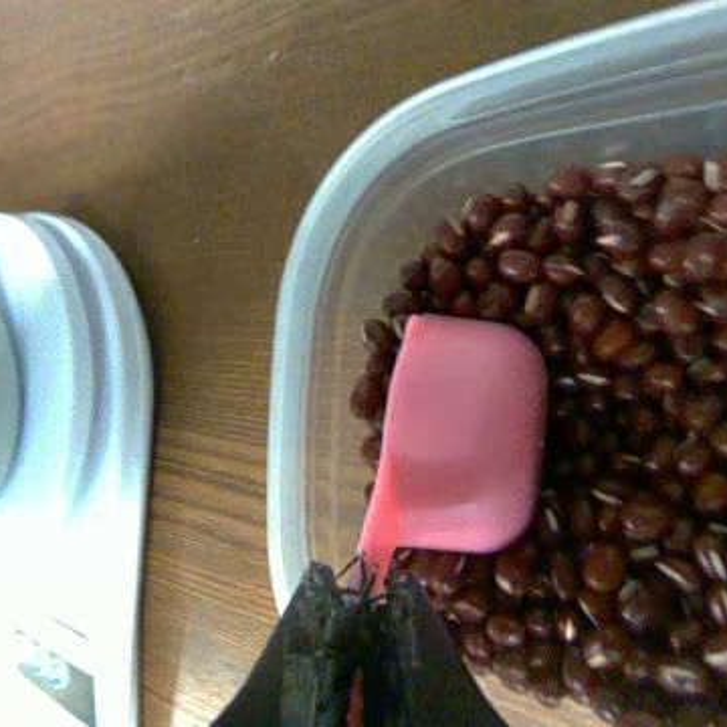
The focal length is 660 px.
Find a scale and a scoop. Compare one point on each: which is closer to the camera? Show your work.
Scale: pixel (37, 568), depth ≈ 26.5 cm
Scoop: pixel (453, 497), depth ≈ 10.7 cm
Compare the depths: 10.7 < 26.5
Closer: scoop
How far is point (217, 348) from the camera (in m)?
0.242
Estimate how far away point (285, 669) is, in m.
0.065
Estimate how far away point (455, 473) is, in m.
0.107
